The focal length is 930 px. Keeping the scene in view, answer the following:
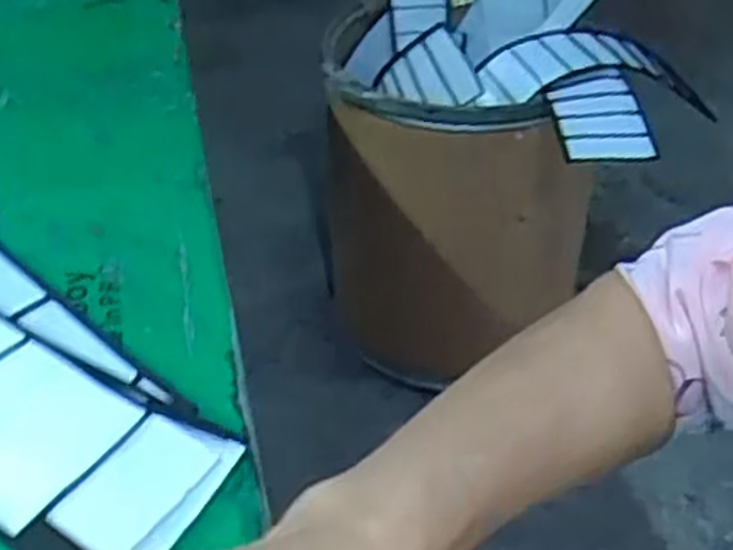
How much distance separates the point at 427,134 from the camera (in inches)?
43.61

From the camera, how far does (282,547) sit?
0.274m

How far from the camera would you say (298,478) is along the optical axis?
4.333 feet

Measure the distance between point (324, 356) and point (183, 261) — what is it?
81.1cm

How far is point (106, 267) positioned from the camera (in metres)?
0.608

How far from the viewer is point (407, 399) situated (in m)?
1.416

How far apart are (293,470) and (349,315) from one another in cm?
24.2

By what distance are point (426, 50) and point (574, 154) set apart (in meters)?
0.222

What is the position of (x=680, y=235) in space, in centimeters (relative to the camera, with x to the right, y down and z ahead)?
(11.8, -1.5, 36.4)

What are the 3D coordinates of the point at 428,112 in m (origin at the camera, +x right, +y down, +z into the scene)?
(0.072, -0.191, 1.094)

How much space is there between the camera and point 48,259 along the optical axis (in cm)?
61.4

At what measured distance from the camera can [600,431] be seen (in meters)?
0.338

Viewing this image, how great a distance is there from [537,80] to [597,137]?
155 millimetres

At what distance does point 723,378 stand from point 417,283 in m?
1.020

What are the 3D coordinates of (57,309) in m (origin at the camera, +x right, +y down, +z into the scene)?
(-0.192, 0.022, 0.567)

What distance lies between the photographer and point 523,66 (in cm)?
118.0

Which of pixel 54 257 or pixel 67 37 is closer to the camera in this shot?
pixel 54 257

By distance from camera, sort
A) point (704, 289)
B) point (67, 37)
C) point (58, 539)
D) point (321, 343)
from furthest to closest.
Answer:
point (321, 343) → point (67, 37) → point (58, 539) → point (704, 289)

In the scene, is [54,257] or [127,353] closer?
[127,353]

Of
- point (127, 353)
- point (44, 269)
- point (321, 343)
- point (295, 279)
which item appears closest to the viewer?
point (127, 353)

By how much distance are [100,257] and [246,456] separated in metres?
0.209

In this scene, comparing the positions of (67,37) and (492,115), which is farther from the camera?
(492,115)

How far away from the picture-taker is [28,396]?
504mm
